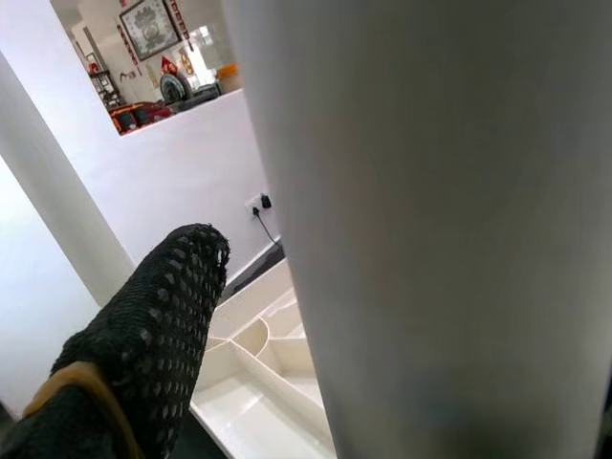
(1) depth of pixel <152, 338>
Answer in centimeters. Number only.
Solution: 6.2
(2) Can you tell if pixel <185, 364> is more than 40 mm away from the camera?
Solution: yes
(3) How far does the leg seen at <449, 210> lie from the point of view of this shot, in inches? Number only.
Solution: 2.7
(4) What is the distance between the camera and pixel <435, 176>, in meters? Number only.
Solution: 0.068
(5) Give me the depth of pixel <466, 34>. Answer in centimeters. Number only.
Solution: 5.5
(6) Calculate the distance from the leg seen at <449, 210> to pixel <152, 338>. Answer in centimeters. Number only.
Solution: 5.5
